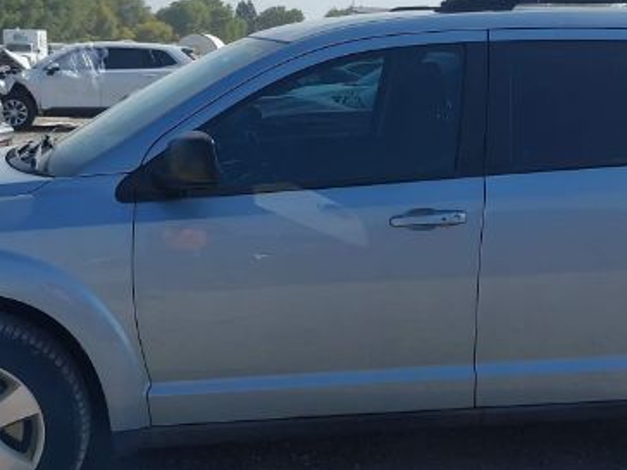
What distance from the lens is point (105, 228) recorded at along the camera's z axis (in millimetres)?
4120

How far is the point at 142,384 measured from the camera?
418 centimetres

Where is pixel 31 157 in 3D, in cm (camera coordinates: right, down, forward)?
(-112, -31, 480)

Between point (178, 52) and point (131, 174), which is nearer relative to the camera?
point (131, 174)

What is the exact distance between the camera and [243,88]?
434cm

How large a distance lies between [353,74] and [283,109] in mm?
306

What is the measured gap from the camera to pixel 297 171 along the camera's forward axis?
425cm

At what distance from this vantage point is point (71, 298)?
13.4 ft

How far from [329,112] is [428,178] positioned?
0.46 meters

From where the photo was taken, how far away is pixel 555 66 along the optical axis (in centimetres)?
447

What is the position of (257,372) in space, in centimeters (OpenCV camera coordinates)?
(-20, 48, 423)

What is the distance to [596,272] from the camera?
4299mm

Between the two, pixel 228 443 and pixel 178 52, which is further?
pixel 178 52

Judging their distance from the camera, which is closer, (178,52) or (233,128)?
(233,128)

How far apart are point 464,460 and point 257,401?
43.1 inches

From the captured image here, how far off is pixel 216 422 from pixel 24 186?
3.52 feet

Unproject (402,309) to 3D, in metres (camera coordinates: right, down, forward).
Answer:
(0.31, 0.26, 4.22)

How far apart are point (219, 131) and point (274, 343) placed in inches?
30.6

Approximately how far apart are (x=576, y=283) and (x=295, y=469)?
136 centimetres

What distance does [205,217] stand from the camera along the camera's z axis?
4.13m

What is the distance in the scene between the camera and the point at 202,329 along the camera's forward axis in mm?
4158
